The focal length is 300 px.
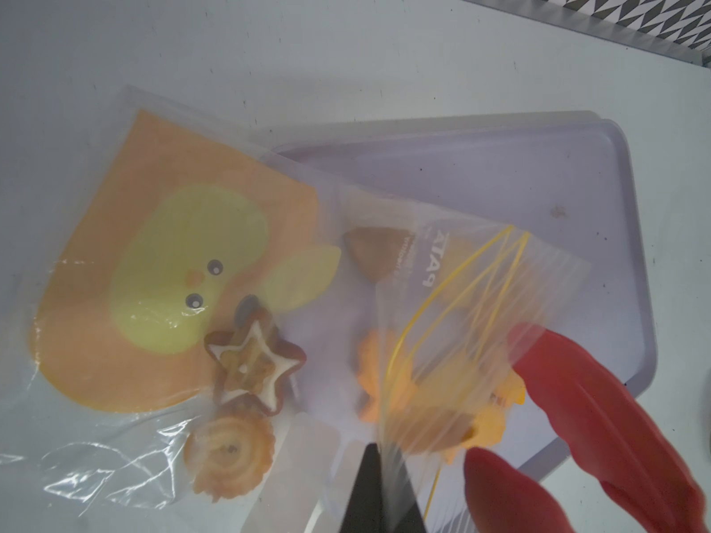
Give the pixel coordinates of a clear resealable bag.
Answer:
(240, 232)

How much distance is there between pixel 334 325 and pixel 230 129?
120 millimetres

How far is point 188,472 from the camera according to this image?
0.150 meters

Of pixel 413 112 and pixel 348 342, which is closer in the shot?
pixel 348 342

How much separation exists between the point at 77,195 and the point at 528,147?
33.0cm

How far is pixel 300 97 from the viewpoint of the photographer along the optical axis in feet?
0.630

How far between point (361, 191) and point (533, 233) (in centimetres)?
17.8

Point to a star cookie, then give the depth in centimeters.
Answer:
[253,365], 15.0 centimeters

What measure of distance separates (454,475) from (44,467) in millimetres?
238

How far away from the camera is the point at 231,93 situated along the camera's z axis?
0.574ft

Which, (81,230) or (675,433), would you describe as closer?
(81,230)

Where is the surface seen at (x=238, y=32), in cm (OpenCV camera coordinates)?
(-6.7, -12.6, 17.8)

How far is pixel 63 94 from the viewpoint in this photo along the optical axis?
0.144 metres

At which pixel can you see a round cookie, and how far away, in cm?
[231,456], 15.0 cm

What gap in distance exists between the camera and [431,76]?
237mm

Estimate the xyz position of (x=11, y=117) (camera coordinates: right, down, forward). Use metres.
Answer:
(-0.151, -0.061, 0.136)

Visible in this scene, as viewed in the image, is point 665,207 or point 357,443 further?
point 665,207

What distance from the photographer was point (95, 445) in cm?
13.8

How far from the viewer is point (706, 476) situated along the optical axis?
40.9cm

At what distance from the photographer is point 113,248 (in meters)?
0.142
